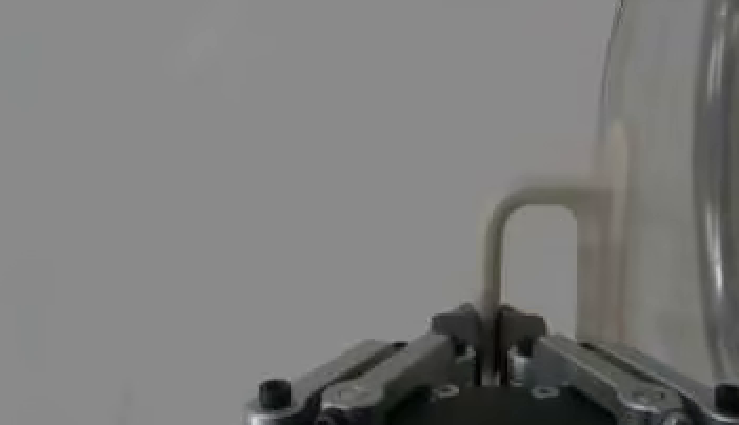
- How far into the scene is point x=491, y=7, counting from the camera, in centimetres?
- about 52.8 cm
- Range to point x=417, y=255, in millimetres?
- about 552 mm
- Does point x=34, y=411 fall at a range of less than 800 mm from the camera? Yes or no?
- yes
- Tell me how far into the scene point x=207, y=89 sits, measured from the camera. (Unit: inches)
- about 21.9 in
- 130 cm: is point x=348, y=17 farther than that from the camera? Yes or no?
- no
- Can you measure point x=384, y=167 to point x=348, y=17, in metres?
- about 0.120 m
